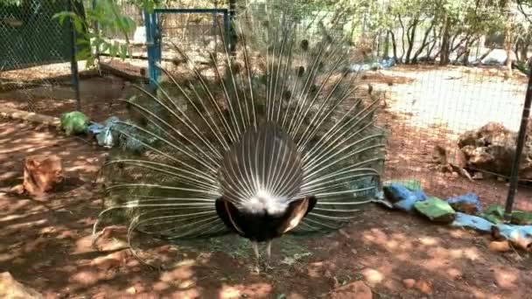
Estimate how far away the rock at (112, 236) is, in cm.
403.5
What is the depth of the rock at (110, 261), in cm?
368.0
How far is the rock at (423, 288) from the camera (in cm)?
358.4
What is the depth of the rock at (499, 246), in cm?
419.1
